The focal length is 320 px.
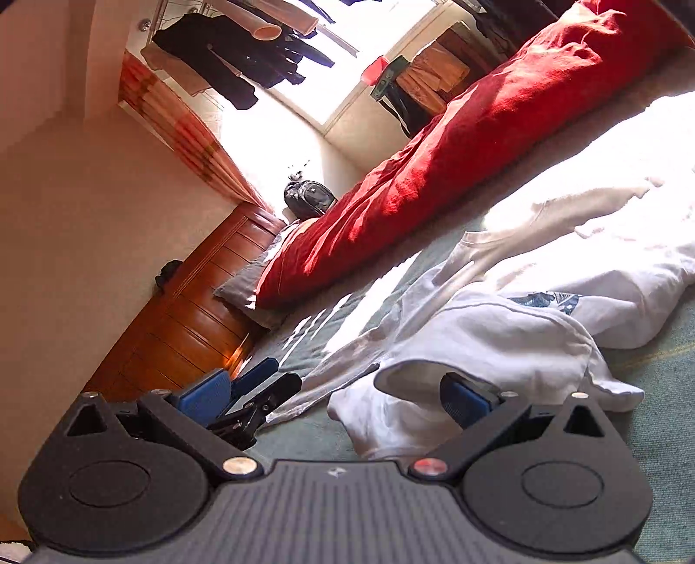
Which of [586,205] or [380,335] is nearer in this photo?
[586,205]

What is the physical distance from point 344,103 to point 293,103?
1.716 feet

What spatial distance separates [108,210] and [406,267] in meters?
1.686

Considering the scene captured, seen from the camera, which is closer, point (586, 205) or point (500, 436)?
point (500, 436)

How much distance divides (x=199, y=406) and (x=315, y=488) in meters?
0.065

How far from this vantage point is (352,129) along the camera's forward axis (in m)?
2.476

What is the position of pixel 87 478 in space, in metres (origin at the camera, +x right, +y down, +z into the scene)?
(-0.050, 0.036, 0.043)

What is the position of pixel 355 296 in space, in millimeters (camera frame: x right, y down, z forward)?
(49, -6, 846)

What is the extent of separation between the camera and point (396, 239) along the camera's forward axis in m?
0.813

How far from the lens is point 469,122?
1.878ft

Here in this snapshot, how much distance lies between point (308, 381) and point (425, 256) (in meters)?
0.350

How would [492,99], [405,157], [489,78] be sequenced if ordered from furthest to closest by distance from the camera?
[405,157] > [489,78] > [492,99]

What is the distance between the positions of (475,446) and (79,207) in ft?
6.700

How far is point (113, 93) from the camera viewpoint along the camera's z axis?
1.486 metres

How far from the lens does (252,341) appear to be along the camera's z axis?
5.195 ft

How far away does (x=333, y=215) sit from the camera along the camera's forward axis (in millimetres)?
1238

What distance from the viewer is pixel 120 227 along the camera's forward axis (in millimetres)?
1469

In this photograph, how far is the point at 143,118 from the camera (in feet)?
5.397

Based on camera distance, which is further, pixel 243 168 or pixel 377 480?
pixel 243 168

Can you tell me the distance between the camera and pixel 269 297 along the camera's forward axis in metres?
1.409

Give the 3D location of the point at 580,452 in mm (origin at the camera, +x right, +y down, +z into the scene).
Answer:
(55, 35, 51)

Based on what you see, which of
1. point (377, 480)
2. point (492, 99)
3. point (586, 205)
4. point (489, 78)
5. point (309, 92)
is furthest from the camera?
point (309, 92)

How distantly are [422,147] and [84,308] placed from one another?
63.30 inches
